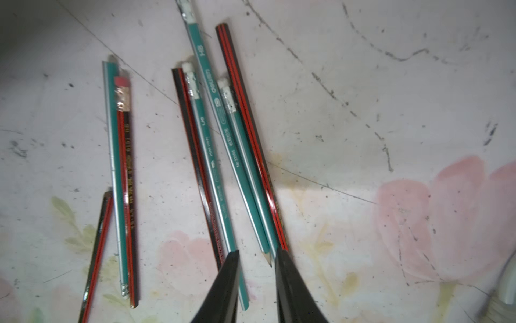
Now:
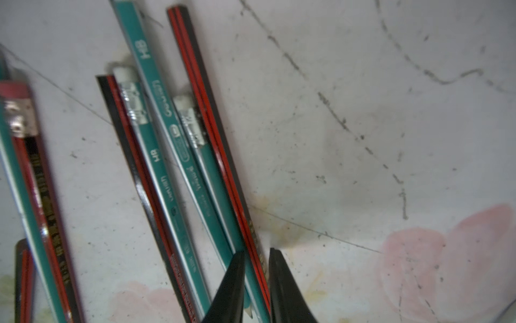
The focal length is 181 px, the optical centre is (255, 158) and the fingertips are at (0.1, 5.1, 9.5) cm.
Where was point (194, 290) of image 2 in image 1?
[225, 234]
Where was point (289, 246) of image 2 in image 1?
[298, 197]
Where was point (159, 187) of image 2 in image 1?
[204, 144]
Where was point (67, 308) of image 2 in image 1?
[129, 253]
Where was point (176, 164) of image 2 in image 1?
[215, 128]
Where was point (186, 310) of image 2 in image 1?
[218, 257]
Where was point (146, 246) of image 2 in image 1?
[190, 198]
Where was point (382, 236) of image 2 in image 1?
[374, 187]
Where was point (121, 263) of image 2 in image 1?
[170, 213]
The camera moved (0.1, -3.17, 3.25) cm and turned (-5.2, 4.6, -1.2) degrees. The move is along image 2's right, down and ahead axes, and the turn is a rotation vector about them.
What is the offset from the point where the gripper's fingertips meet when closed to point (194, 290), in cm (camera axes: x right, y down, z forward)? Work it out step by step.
Same point in image 1: (225, 234)
Lens distortion: small
Without the rotation = (225, 234) rotated by (5.2, -4.6, 1.2) degrees = (210, 216)
Shift in y = 216 - 290 = -74 px
Pixels from centre = 216 - 158 = 58 px
Depth = (focal length * move down - pixels from centre * move ahead) / shift = (181 * (-3.17) - 58 * 3.25) / (-74) = (-573.77 - 188.5) / (-74) = -762.27 / (-74) = 10.3 cm
Right of the camera ~ -3.5 cm
Down from the camera ~ 7.0 cm
From the fingertips = (right, down, depth) - fingertips = (-3.5, 7.0, 10.3) - (0.1, 5.1, 9.5) = (-3.6, 1.9, 0.8) cm
Between the fingers? no
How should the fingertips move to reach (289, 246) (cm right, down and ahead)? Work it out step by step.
Same point in image 1: (298, 197)
Lens distortion: small
Without the rotation = (298, 197) rotated by (5.2, -4.6, 1.2) degrees = (282, 180)
Shift in y = 180 - 246 = -66 px
Pixels from centre = 180 - 158 = 22 px
Depth = (focal length * move down - pixels from centre * move ahead) / shift = (181 * (-3.17) - 22 * 3.25) / (-66) = (-573.77 - 71.5) / (-66) = -645.27 / (-66) = 9.8 cm
Right of the camera ~ 1.8 cm
Down from the camera ~ 4.5 cm
From the fingertips = (right, down, depth) - fingertips = (1.8, 4.5, 9.8) - (0.1, 5.1, 9.5) = (1.7, -0.6, 0.3) cm
Between the fingers? maybe
